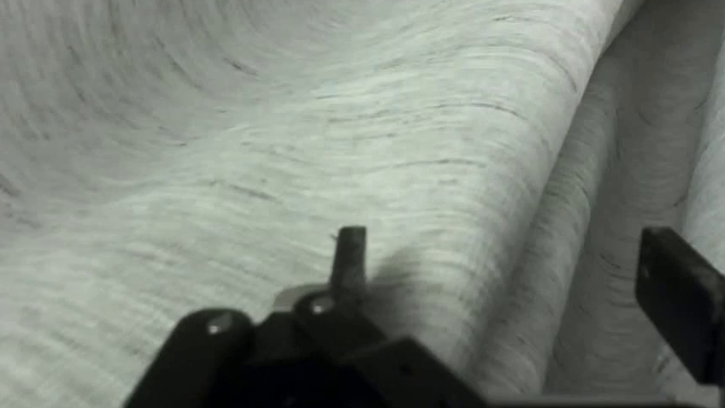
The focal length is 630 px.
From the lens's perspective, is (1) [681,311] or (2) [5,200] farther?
(2) [5,200]

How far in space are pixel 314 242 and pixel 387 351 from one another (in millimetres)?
80

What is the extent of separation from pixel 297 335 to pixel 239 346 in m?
0.013

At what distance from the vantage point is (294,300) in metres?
0.135

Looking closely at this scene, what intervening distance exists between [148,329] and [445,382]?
3.65 inches

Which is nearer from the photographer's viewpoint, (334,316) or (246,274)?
(334,316)

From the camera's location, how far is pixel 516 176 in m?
0.183

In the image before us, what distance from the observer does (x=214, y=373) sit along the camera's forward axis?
0.102 m

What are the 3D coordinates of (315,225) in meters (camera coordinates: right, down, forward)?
(-0.014, 0.006, 0.183)

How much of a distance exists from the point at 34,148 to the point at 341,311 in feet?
0.481

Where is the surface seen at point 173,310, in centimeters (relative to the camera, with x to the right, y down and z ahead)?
(-4.8, 2.7, 16.3)

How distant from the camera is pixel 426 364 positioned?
0.096 meters

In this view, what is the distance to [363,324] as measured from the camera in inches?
4.52

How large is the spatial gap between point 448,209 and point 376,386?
0.087 meters

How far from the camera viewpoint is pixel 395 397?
89 mm

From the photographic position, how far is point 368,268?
0.160 meters

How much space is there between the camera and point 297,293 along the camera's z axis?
0.450 feet

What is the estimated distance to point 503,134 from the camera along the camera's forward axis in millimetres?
193

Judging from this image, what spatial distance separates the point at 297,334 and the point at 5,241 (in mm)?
121

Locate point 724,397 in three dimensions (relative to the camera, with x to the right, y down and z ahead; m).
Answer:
(0.051, 0.027, 0.089)
